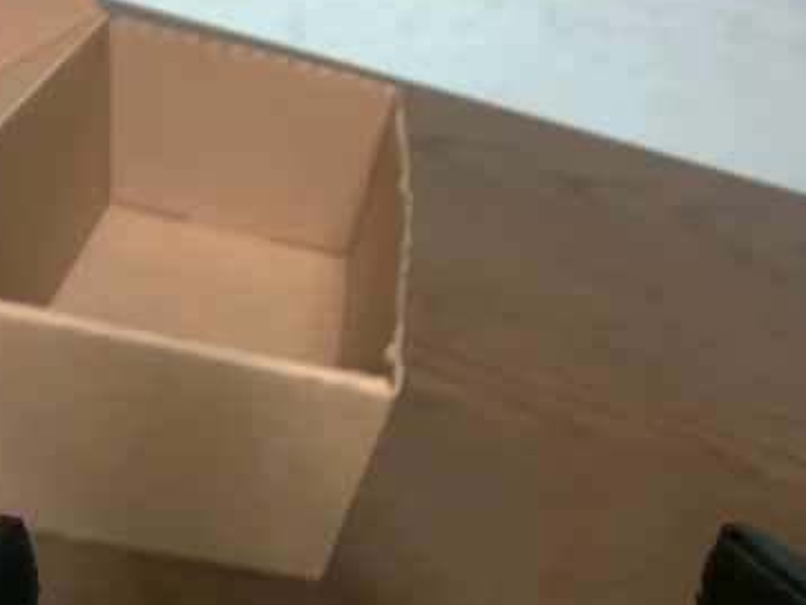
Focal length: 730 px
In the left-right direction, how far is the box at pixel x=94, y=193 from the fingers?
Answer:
With respect to the gripper tips, the lateral displacement of the box at pixel x=94, y=193 is 130 millimetres left.
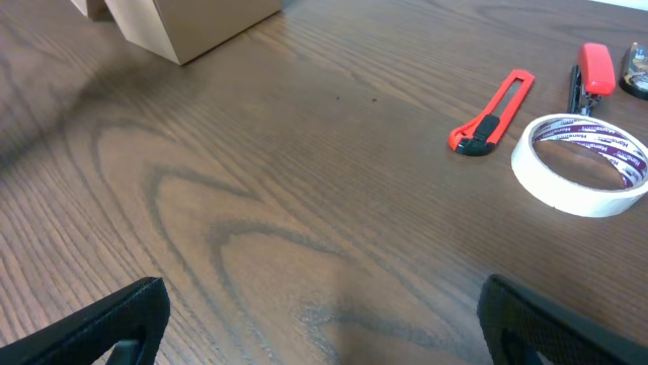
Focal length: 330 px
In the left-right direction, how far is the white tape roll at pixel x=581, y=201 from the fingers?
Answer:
With respect to the gripper tips, the lateral displacement of the white tape roll at pixel x=581, y=201 is 186 millimetres right.
